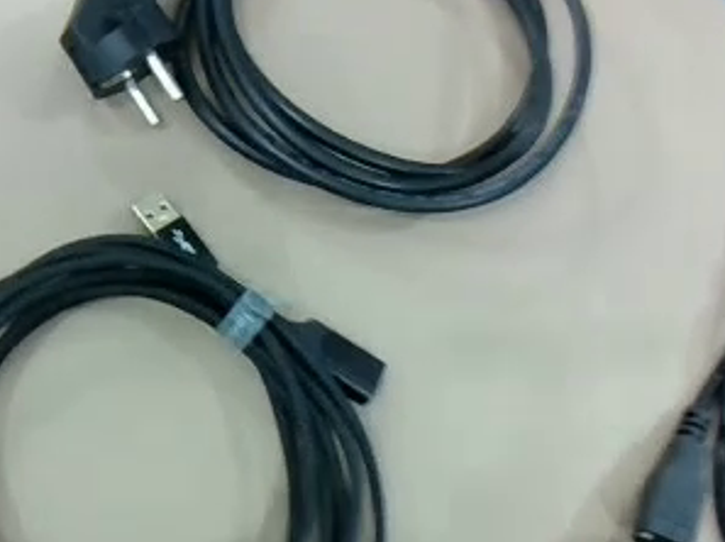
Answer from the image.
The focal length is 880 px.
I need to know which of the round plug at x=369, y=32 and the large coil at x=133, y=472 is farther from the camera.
The round plug
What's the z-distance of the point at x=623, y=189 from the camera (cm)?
34.3 centimeters
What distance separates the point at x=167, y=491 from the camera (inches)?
10.6 inches
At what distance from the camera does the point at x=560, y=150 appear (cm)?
33.9 centimeters
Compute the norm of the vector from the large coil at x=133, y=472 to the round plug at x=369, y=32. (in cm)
18.5 centimeters
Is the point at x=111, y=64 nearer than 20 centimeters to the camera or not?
No
